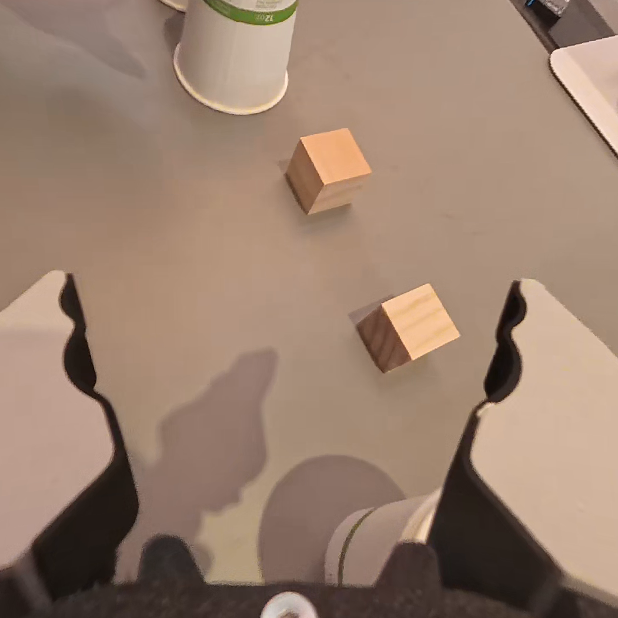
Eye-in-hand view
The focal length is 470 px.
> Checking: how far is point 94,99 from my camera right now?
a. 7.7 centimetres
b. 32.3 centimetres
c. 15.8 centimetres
b. 32.3 centimetres
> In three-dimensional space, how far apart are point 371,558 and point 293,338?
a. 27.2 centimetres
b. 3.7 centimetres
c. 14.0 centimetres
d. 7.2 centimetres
c. 14.0 centimetres
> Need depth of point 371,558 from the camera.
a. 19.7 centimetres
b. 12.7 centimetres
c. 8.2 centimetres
a. 19.7 centimetres
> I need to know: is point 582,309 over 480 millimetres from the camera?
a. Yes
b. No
b. No
